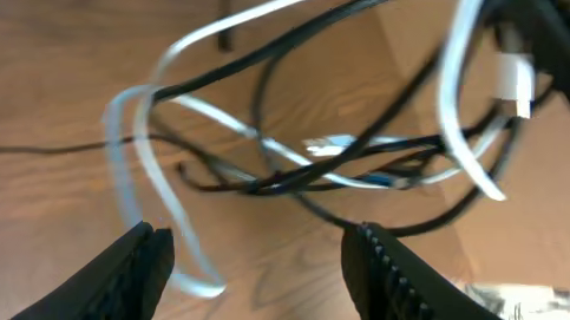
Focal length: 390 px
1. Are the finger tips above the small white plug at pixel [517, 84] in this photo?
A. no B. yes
A
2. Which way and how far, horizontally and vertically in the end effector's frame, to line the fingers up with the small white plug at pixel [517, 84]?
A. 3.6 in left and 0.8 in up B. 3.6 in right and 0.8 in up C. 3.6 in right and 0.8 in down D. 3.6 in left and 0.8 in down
B
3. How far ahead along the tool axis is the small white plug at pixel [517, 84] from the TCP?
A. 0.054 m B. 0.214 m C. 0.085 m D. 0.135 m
A
